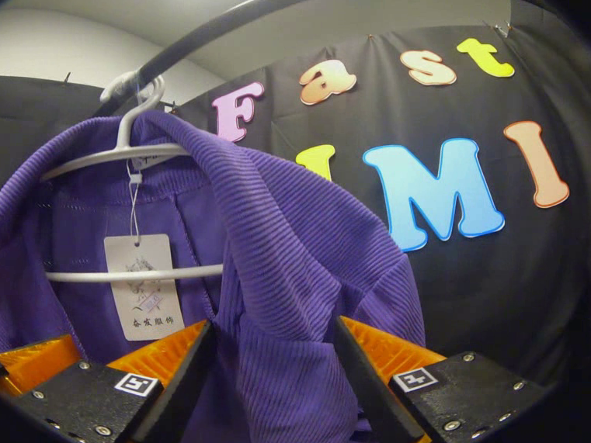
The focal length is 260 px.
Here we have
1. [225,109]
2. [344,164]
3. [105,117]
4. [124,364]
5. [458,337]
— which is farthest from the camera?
[225,109]

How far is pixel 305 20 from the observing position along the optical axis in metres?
1.612

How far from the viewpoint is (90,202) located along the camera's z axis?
13.9 centimetres

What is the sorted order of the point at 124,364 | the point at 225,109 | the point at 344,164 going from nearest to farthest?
the point at 124,364, the point at 344,164, the point at 225,109

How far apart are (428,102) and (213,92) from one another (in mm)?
984

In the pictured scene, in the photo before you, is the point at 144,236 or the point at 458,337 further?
the point at 458,337

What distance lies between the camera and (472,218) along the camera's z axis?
48.6cm

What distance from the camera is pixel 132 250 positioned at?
0.471 feet

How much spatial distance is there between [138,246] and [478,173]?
0.691m

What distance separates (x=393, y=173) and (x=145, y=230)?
0.592 metres

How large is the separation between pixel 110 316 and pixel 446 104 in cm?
87.8

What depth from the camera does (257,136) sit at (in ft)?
2.851

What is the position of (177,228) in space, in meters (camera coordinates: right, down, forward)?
(-0.081, 0.006, 0.159)

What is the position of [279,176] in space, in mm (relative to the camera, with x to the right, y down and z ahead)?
(-10, -33, 159)

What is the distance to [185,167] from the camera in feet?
0.510

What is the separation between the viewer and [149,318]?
0.143m

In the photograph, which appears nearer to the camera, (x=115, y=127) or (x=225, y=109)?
(x=115, y=127)

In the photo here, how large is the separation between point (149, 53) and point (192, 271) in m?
2.882

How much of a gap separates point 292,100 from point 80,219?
0.877 m

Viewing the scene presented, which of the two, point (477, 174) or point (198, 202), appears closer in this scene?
point (198, 202)

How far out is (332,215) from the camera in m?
0.167

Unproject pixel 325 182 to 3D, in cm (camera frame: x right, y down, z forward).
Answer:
(2.0, -3.0, 16.7)

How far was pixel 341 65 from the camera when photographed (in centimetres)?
76.2
